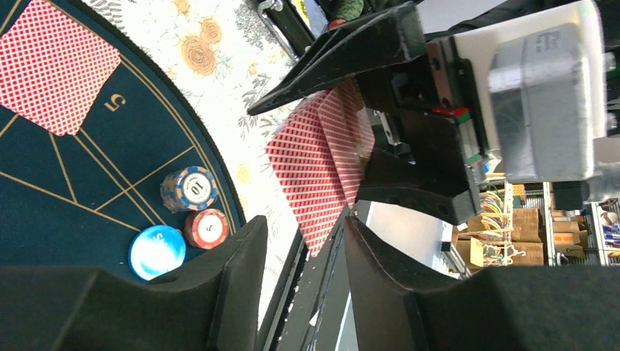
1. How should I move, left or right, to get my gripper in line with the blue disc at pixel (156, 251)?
The answer is left.
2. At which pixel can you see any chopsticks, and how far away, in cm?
I can't find the chopsticks in this picture.
